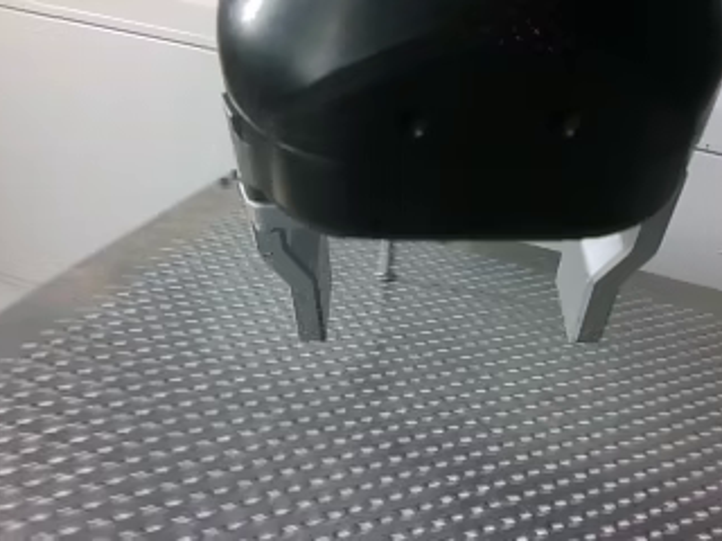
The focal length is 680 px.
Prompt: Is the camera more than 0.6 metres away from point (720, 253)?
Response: Yes.

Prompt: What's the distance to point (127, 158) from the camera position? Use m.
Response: 1.50 metres.

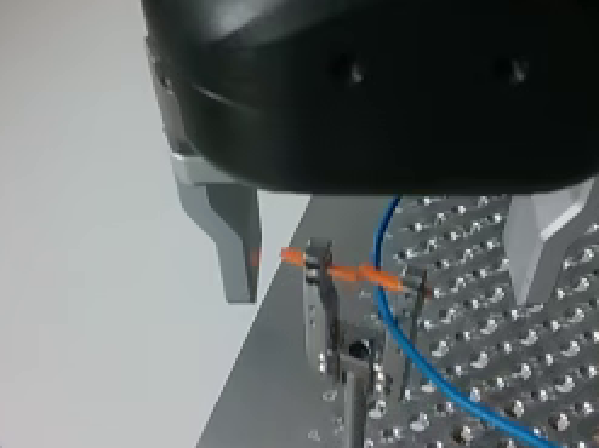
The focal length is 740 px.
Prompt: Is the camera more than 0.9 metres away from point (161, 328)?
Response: No.

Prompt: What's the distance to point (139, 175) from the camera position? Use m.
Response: 0.45 metres.

